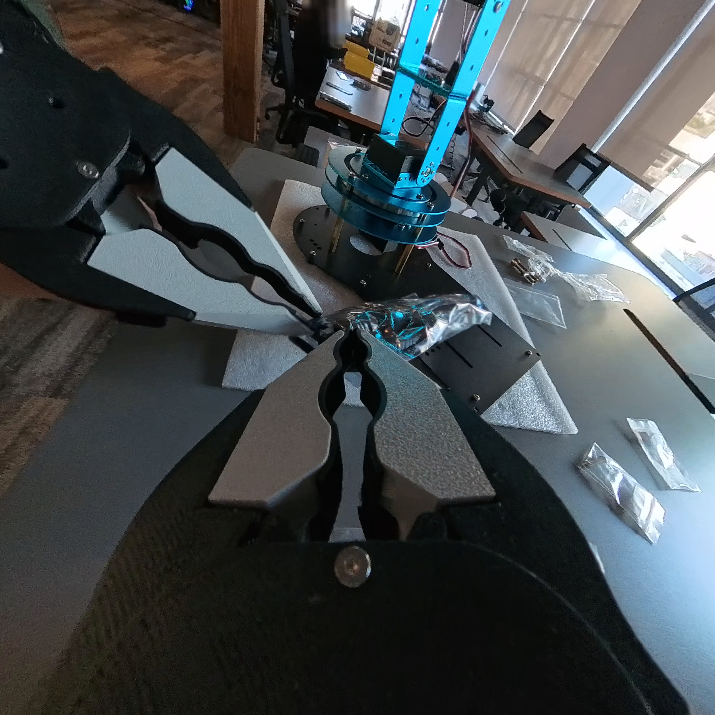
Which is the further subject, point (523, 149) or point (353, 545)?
point (523, 149)

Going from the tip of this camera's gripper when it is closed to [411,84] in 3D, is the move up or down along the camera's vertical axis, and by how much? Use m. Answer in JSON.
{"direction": "up", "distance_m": 0.216}

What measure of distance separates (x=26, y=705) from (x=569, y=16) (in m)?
7.788

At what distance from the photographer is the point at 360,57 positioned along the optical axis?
3.046m

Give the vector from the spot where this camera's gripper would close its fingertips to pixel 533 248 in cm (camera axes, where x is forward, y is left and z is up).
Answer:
(33.1, -28.5, 16.2)

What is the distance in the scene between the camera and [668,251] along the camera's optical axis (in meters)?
3.125

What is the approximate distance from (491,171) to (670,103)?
8.591ft

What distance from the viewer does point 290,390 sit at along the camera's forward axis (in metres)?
0.095

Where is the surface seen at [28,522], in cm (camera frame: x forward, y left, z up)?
(12.5, 13.8, -6.9)

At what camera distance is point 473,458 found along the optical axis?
7.3 centimetres

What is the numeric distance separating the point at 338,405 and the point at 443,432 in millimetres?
42

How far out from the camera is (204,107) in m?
3.170

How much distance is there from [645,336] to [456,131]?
399.7cm

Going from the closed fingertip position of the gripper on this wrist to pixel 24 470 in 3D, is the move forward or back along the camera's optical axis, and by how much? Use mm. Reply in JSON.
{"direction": "back", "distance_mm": 18}

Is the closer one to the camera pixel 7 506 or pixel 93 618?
pixel 93 618

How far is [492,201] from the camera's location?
8.353ft

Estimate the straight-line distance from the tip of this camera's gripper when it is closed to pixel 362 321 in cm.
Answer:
1.1

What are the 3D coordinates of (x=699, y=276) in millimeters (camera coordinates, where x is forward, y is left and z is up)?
(2846, -3245, 768)

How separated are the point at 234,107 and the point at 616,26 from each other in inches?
195.29

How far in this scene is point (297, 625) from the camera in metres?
0.044

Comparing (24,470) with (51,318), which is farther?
(51,318)

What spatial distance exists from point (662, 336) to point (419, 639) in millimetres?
587

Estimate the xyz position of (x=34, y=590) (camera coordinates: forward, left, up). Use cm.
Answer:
(11.5, 12.3, -8.9)

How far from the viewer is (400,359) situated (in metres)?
0.110

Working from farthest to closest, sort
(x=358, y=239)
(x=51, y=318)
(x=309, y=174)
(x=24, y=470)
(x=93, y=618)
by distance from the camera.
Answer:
(x=51, y=318), (x=309, y=174), (x=358, y=239), (x=24, y=470), (x=93, y=618)

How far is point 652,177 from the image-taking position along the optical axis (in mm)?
3301

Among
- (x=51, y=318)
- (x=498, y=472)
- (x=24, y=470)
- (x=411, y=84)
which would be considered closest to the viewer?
(x=498, y=472)
